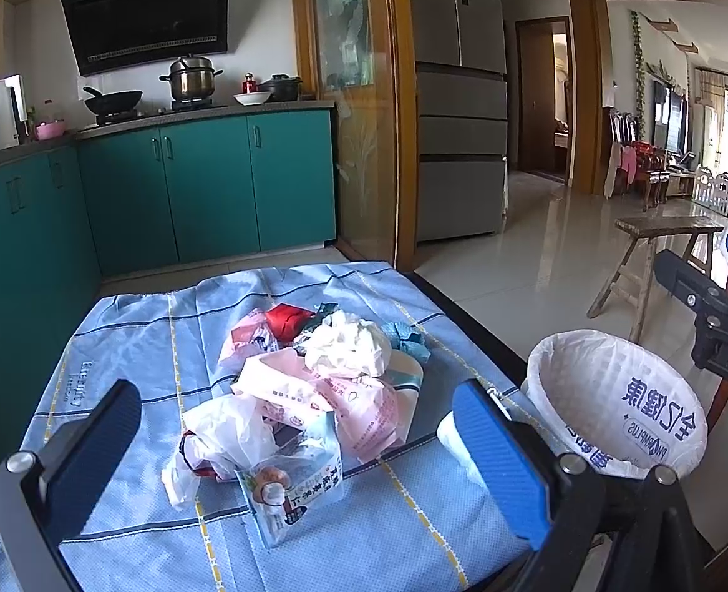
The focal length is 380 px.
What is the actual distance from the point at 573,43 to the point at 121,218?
15.361ft

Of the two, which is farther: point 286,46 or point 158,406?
point 286,46

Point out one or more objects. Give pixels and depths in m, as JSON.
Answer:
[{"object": "worktop", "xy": [136, 580], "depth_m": 0.184}, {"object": "trash", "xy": [311, 399], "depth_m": 0.292}]

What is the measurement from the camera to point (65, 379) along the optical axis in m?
0.358

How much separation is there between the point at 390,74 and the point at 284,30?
46.05 inches

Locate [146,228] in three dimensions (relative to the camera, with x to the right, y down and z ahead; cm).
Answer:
(-104.5, -32.3, 162.4)

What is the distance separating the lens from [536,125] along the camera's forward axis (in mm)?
4497

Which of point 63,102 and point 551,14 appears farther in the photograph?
point 551,14

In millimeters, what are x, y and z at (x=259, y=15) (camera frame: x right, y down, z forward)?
(-554, -1697, 1807)

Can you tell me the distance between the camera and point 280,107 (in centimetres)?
165.8

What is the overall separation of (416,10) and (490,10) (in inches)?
20.55

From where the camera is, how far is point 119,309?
50.0cm

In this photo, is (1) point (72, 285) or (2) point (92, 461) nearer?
(2) point (92, 461)

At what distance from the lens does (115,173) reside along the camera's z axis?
1.443 meters

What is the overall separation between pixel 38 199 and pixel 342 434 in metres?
1.320

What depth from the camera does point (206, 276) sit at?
68.47 inches

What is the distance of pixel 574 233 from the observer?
8.153ft

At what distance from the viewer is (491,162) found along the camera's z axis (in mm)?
2092
